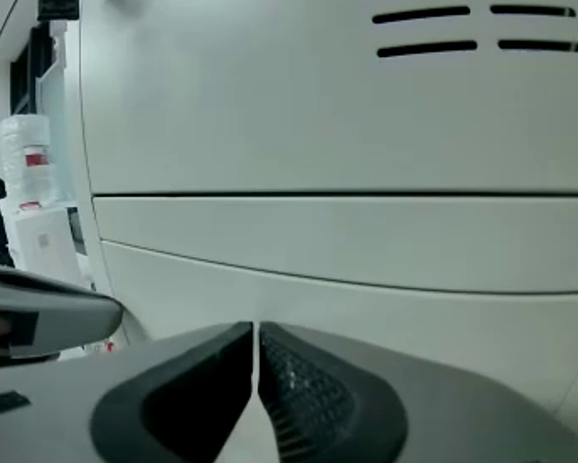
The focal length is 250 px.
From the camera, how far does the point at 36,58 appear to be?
1356mm

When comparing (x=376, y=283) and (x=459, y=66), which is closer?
(x=459, y=66)

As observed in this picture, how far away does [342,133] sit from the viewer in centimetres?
7.6

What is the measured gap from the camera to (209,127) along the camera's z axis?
0.301 ft

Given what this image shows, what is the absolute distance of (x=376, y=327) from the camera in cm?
10.8

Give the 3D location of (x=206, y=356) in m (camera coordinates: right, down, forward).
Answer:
(-0.026, 0.042, 0.078)

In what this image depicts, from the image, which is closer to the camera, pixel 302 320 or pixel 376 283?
pixel 376 283

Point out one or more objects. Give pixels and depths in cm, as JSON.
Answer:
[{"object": "locker door", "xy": [386, 14], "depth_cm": 5.9}]

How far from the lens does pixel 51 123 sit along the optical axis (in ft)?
4.850

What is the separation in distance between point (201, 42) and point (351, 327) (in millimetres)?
136

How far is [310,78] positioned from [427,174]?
0.153 feet

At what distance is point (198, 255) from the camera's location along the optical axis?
11.3cm

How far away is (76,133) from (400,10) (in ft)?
0.630

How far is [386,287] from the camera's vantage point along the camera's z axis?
0.328 ft

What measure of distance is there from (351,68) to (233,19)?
0.050 metres

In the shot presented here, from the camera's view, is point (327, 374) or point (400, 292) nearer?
point (327, 374)

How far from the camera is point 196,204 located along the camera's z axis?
105 millimetres

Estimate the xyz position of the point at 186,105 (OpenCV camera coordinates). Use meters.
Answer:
(-0.043, -0.053, 0.093)
